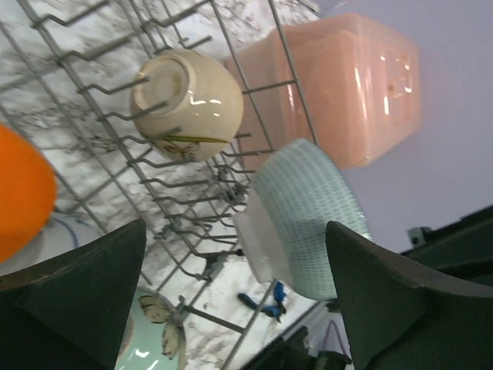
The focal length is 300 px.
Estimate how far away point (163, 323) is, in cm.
24.8
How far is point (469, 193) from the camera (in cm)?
64.8
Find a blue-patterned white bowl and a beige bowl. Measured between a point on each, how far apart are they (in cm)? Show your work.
Blue-patterned white bowl: at (300, 192), depth ≈ 16.1 cm
Beige bowl: at (202, 95), depth ≈ 26.8 cm
Difference across the image ≈ 10.9 cm
Depth difference = 26.8 - 16.1 = 10.7 cm
Straight-line distance = √(difference across the image² + depth difference²) = √(10.9² + 10.7²) = 15.3 cm
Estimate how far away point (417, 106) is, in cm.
63.8
